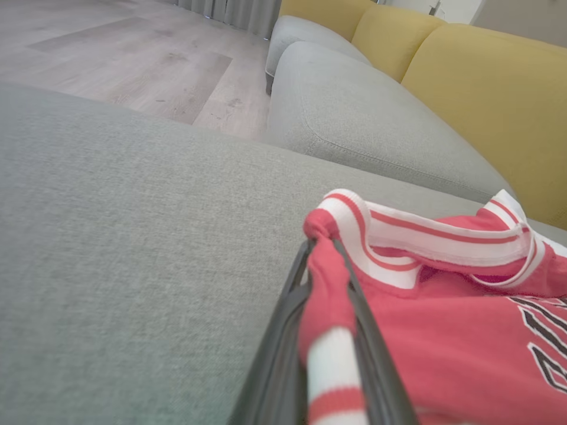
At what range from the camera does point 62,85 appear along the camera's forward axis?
3.503 feet

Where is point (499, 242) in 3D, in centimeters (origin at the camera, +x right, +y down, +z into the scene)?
(13.1, 1.8, 15.9)

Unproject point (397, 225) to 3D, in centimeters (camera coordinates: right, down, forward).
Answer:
(5.7, 0.6, 13.9)

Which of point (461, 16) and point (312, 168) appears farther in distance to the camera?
point (461, 16)

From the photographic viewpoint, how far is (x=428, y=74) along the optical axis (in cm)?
118.7

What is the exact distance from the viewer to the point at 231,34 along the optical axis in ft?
8.829

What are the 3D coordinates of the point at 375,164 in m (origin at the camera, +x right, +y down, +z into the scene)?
(0.165, -0.087, 0.507)

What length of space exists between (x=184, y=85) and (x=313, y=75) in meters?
0.840

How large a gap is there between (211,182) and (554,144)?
781 mm

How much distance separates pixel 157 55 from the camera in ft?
5.283

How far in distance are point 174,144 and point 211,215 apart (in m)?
0.104

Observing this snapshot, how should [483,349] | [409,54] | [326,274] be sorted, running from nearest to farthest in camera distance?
[326,274] → [483,349] → [409,54]

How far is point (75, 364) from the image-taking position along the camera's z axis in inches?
4.41

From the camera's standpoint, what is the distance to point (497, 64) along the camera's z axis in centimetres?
82.2

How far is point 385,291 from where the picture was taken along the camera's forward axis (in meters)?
0.132

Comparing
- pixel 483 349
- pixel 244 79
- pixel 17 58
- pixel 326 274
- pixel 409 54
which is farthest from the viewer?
pixel 244 79

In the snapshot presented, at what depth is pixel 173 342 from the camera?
12.6cm

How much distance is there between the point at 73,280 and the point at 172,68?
163.0 cm

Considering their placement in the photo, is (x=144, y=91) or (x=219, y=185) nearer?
(x=219, y=185)

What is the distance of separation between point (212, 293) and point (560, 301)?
215 millimetres

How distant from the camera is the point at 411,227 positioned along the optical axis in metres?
0.142

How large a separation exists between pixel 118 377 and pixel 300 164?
0.763 feet
